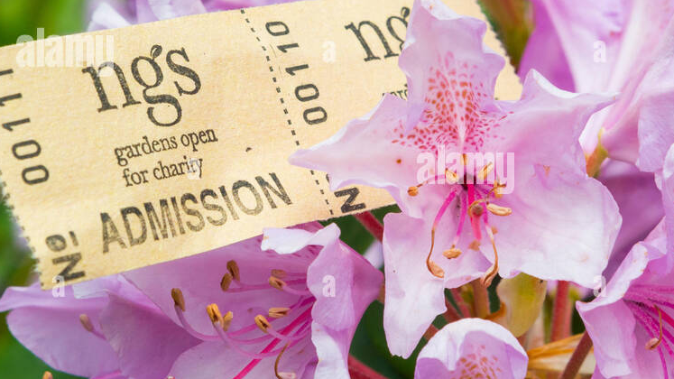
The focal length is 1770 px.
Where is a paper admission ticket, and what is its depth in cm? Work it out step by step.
Position in the image: (188, 124)
Endpoints: (0, 180), (493, 35)
Size in pixels = √((493 − 0)² + (180 − 35)²) = 514 px
Actual size ≈ 7.3 cm
Depth = focal length × actual size ÷ size in pixels = 1770 × 7.3 ÷ 514 = 25.1 cm
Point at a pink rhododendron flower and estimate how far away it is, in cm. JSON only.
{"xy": [470, 173], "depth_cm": 25.7}
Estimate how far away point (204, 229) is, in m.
0.248
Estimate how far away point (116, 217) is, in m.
0.242
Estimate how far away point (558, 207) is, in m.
0.255
